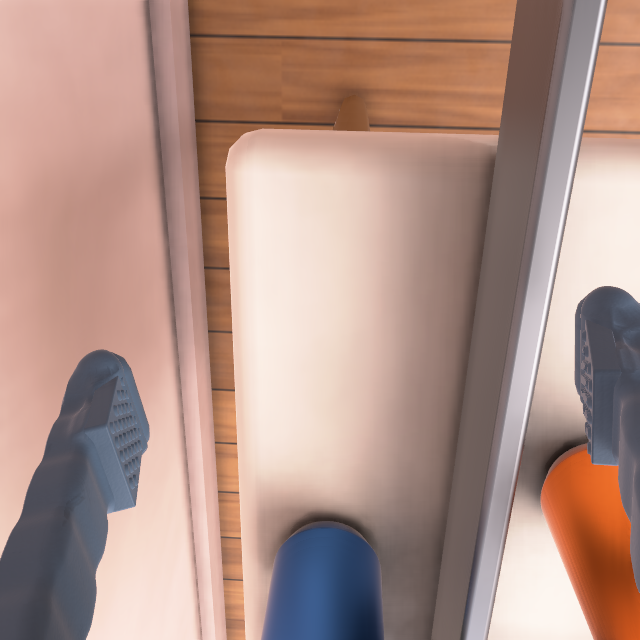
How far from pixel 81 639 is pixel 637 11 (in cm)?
108.9

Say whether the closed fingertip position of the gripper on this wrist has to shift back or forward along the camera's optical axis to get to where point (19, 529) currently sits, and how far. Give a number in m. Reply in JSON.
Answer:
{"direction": "back", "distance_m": 0.062}

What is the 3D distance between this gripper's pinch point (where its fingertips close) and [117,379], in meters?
0.065

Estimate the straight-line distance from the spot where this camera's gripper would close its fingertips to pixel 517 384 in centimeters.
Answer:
6.9

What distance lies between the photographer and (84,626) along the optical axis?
0.367 ft

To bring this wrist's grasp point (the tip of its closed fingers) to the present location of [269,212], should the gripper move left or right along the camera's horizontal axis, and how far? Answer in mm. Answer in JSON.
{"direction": "left", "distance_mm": 29}

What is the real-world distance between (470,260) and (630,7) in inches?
34.98

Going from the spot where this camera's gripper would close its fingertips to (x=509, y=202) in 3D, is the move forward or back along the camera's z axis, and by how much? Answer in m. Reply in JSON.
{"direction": "forward", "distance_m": 0.034}

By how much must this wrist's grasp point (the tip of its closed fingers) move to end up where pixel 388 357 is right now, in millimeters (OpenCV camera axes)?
(23, 3, 98)

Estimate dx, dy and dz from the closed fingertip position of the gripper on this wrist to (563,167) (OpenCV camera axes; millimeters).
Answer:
(64, -59, 2)

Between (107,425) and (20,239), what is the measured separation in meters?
0.482

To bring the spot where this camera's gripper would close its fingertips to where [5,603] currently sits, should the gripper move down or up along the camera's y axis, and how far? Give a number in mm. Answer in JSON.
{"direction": "down", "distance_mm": 32}

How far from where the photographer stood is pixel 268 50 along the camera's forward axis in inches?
37.81

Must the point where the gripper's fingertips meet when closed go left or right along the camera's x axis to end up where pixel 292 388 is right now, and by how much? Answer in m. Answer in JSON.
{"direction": "left", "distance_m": 0.021}

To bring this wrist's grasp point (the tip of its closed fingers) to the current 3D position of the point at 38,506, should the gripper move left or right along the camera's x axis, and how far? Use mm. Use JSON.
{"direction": "left", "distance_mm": 65}

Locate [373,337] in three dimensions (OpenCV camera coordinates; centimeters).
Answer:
(2.4, 0.8, 27.1)

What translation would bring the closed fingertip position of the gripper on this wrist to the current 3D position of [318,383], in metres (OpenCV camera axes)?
(-0.009, 0.016, 0.106)

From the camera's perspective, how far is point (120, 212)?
31.23 inches

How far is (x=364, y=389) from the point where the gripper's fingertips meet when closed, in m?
0.108

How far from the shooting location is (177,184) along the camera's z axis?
955mm
